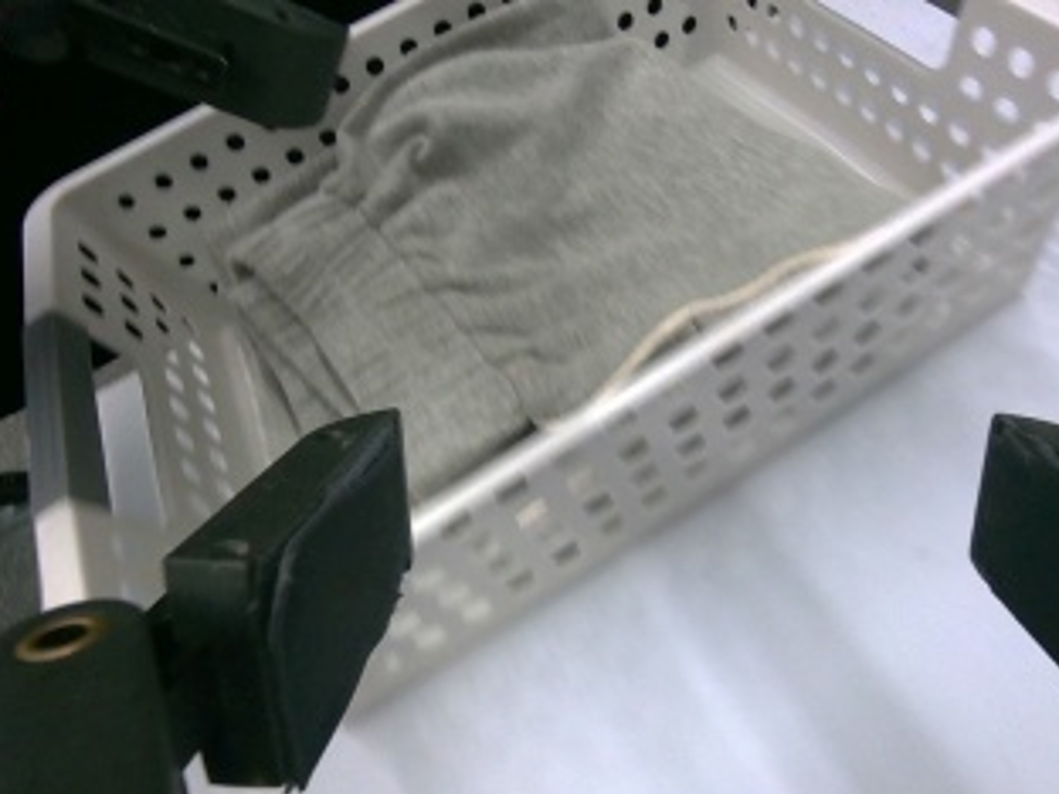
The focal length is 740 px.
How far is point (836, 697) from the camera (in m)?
0.194
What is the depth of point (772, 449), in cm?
23.1
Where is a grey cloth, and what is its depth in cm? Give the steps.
Location: (551, 195)
Edges: (272, 368), (710, 96)
Size in the image = sqrt((710 - 272)^2 + (368 - 96)^2) = 516 px
Real size ≈ 20.8 cm
Depth = focal length * real size / size in the image = 740 * 20.8 / 516 = 29.8 cm
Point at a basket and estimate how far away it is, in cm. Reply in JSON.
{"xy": [969, 130], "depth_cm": 23.8}
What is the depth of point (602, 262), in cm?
27.3
